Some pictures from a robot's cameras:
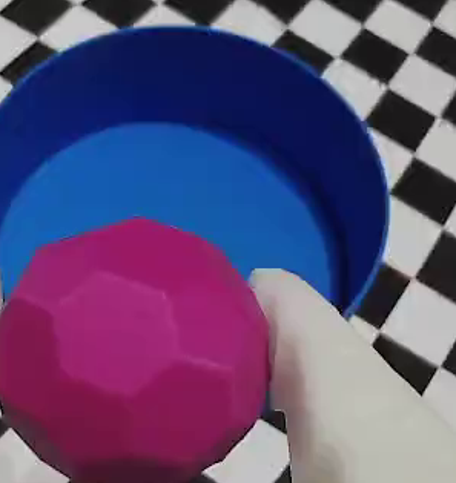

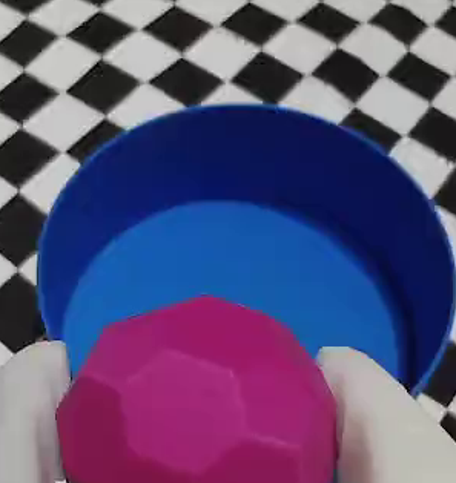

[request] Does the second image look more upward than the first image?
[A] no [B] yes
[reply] [B]
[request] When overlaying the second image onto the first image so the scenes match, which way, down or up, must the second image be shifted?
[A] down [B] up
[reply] [B]
